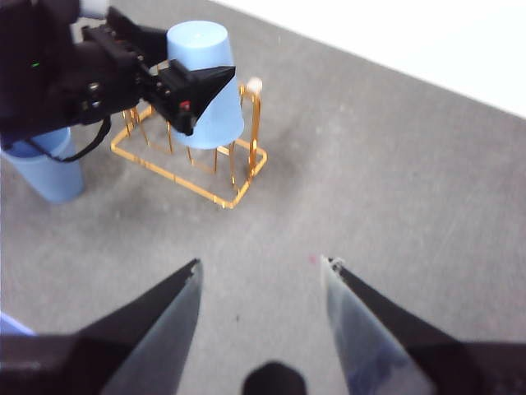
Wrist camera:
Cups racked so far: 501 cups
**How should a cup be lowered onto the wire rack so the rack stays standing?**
Slowly and gently, without bumping it

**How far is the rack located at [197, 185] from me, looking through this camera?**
Around 0.565 meters

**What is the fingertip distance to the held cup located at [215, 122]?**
Around 0.298 meters

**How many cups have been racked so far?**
501 cups

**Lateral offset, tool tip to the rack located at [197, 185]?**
0.109 meters left

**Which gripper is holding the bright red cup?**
The cup held by the black gripper is light blue, not red.

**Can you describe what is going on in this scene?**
A black robotic gripper is holding a light blue cup at a gold-coloured wire rack on a grey speckled surface. Another blue cup is at the left, partly hidden by the gripper. Blurry fingers of the camera's own gripper show along the bottom edge.

